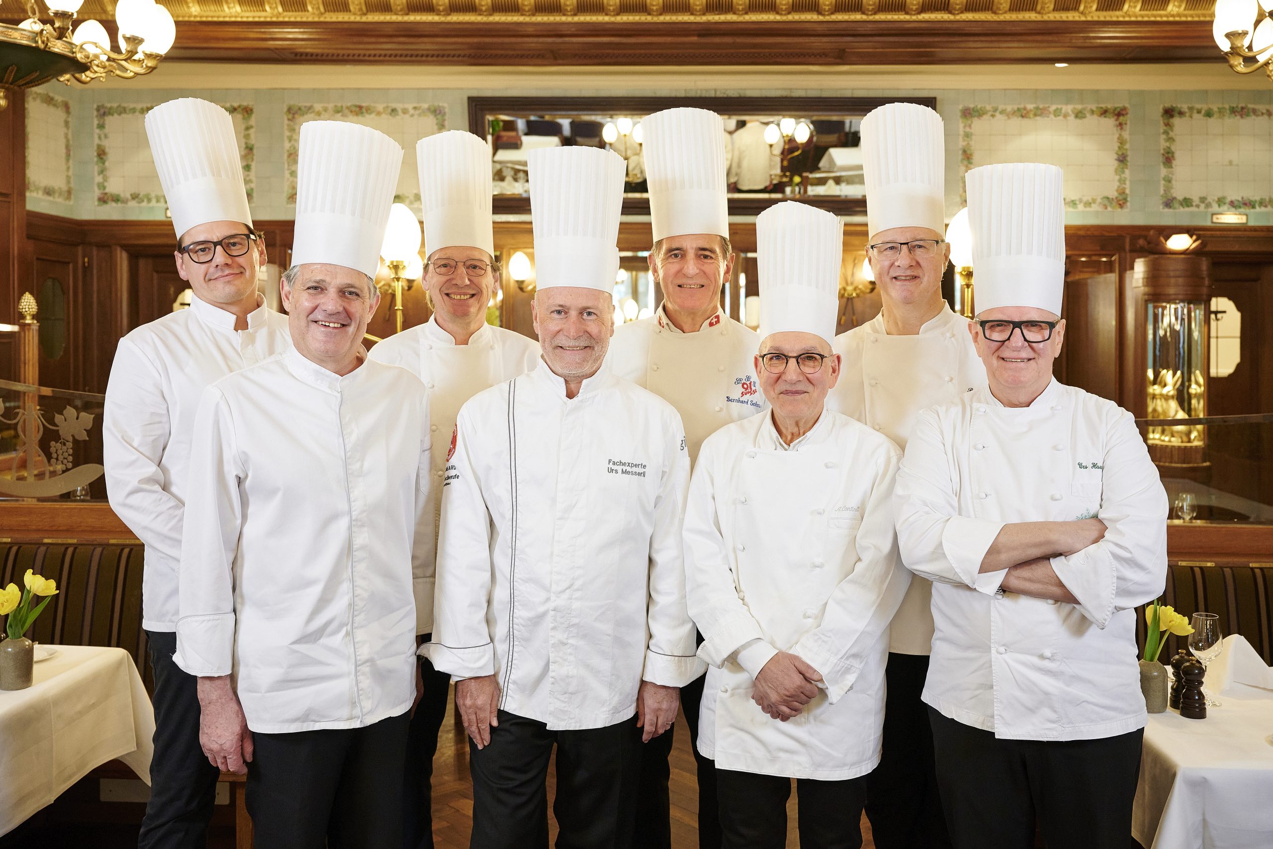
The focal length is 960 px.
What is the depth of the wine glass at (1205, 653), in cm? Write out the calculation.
Edge pixels: (1206, 613), (1206, 708)
Actual size ≈ 24.3 cm
Apparent size = 708 - 613 = 95 px
Depth = focal length × actual size / apparent size = 960 × 24.3 / 95 = 245.6 cm
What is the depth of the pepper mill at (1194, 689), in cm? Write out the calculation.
Edge pixels: (1193, 659), (1194, 719)
Actual size ≈ 14.0 cm
Apparent size = √((1194 - 1193)² + (719 - 659)²) = 60 px
Depth = focal length × actual size / apparent size = 960 × 14.0 / 60 = 224.0 cm
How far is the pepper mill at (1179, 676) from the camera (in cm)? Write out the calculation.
Edge pixels: (1188, 650), (1170, 707)
Actual size ≈ 14.3 cm
Apparent size = √((1188 - 1170)² + (707 - 650)²) = 60 px
Depth = focal length × actual size / apparent size = 960 × 14.3 / 60 = 228.8 cm
